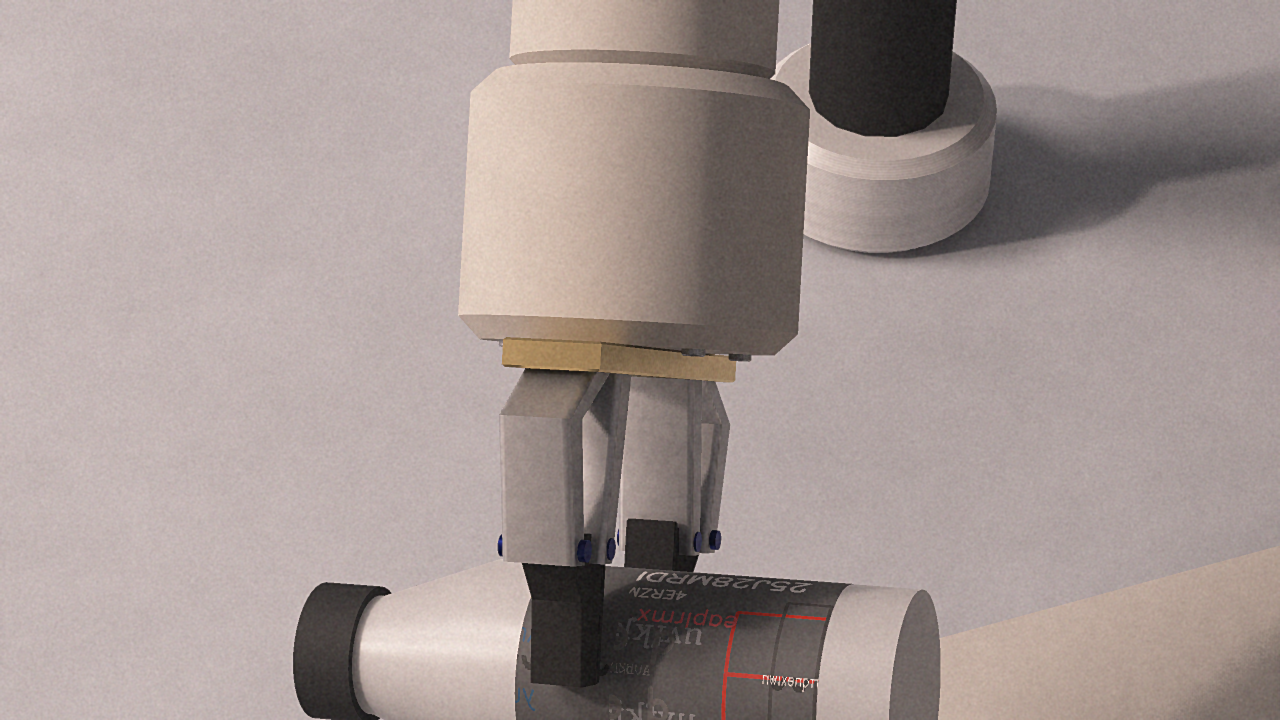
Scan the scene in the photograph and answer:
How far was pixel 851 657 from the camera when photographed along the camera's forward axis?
2.062 feet

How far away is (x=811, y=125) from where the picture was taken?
35.50 inches

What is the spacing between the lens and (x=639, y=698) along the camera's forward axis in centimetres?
64.0

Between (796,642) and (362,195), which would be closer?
(796,642)

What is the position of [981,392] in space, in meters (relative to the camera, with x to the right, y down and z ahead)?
(0.095, 0.009, 0.871)

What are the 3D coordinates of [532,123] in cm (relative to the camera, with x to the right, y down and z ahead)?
(-2.2, -4.8, 63.9)

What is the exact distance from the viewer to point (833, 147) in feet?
2.934

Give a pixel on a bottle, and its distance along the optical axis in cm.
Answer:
(645, 657), 64.1 cm

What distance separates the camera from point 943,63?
2.924 ft

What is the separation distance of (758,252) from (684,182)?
2.3cm

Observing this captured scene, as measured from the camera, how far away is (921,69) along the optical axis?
0.884 meters

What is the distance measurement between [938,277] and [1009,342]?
1.31 inches

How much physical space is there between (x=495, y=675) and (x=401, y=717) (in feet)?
0.097

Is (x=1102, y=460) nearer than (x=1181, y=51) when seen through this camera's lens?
Yes

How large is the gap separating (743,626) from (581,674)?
35mm

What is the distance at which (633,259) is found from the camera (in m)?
0.631

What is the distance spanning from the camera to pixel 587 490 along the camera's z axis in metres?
0.635

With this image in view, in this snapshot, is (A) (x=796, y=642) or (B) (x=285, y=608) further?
(B) (x=285, y=608)
